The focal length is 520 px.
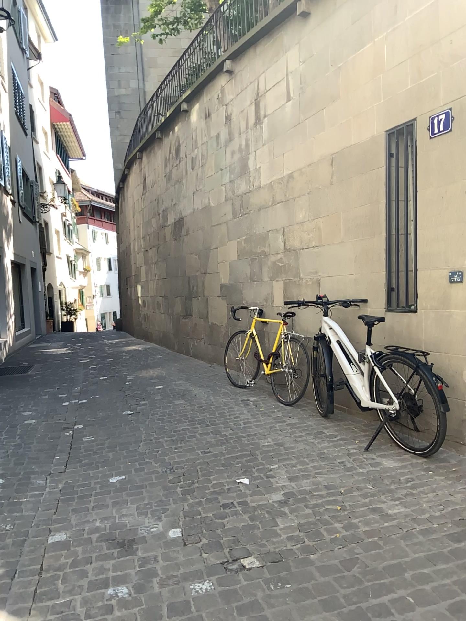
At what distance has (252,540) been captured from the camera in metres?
2.55

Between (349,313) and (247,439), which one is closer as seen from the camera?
(247,439)

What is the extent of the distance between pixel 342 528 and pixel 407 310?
191 cm

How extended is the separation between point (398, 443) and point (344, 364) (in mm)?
786

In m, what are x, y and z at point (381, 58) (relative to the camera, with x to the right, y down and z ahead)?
(1.16, -1.98, 4.11)

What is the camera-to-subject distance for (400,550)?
2.35m

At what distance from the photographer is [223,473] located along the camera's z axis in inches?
136

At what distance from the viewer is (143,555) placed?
8.22 feet

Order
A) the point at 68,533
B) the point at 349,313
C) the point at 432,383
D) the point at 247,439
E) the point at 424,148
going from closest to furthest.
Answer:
the point at 68,533, the point at 432,383, the point at 424,148, the point at 247,439, the point at 349,313

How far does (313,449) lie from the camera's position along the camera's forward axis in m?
3.79

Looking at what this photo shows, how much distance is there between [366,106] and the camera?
427 centimetres

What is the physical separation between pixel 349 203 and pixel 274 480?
2.49 meters

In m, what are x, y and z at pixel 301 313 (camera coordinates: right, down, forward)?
(0.64, 0.04, 4.95)

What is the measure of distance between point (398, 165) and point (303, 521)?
2.77m

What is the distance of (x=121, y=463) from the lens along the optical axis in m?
3.80

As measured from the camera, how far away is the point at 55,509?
3104 millimetres

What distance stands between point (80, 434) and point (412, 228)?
3.27 metres

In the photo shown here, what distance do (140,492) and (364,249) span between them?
8.61 ft

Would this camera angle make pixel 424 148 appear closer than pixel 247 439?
Yes

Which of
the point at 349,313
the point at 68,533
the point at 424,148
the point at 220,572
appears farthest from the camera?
the point at 349,313

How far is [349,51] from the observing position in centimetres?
452

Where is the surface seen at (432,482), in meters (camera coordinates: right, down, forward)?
(1.16, 1.02, 3.04)

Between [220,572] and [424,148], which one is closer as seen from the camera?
[220,572]
